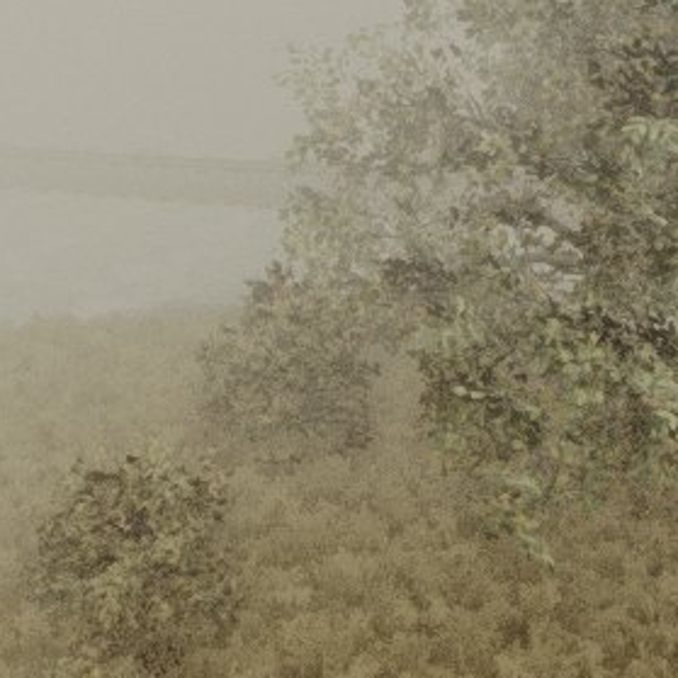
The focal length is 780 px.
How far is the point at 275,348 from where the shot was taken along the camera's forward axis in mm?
13329

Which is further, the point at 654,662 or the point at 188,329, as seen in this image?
the point at 188,329

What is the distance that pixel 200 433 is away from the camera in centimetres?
1409

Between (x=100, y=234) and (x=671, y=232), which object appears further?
(x=100, y=234)

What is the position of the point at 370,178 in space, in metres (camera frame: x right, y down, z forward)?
(1.34, -6.82, 33.21)

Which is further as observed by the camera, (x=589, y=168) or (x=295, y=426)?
(x=295, y=426)

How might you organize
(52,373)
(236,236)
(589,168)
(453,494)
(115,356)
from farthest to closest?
(236,236) > (115,356) > (52,373) > (453,494) > (589,168)

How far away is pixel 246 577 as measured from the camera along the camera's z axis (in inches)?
422

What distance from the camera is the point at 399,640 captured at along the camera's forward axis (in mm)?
9087

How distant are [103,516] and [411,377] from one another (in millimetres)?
9087

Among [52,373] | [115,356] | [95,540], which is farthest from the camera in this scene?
[115,356]

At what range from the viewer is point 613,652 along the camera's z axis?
9.77 m

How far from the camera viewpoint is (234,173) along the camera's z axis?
34.4m

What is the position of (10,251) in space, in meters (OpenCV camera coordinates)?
(-11.26, -2.99, 26.73)

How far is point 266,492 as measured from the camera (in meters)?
12.1

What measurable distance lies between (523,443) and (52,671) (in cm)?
617

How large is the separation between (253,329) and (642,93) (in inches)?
304

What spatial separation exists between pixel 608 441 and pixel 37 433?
9.76 meters

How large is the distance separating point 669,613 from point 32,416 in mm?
11178

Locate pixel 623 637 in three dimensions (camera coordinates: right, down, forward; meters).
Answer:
(3.59, 3.78, 9.79)

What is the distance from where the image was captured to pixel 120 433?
14.2 meters

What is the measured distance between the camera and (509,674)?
357 inches

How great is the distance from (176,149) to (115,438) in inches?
1356
